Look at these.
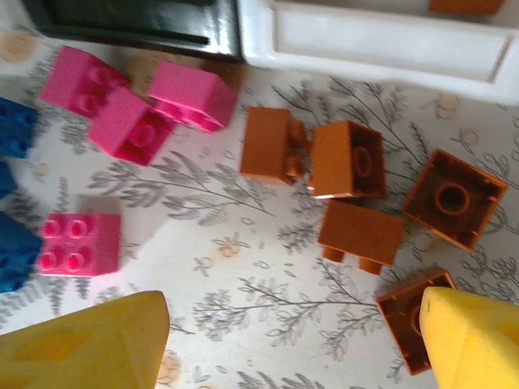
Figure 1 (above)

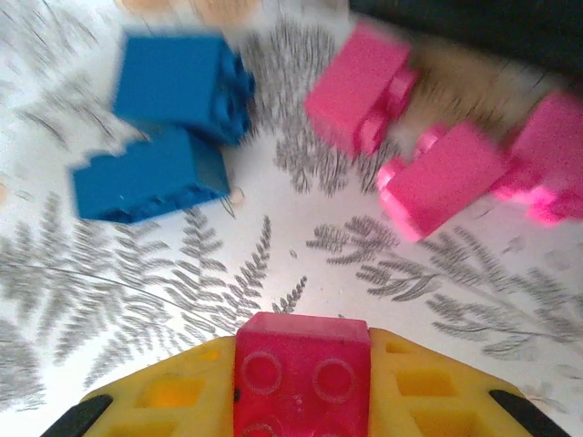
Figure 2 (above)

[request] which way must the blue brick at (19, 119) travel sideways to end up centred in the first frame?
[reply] right
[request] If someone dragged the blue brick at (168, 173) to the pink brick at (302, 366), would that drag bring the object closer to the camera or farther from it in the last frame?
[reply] closer
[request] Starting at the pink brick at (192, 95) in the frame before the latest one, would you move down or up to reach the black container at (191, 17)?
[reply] up
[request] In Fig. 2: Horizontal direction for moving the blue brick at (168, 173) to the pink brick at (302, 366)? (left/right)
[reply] right
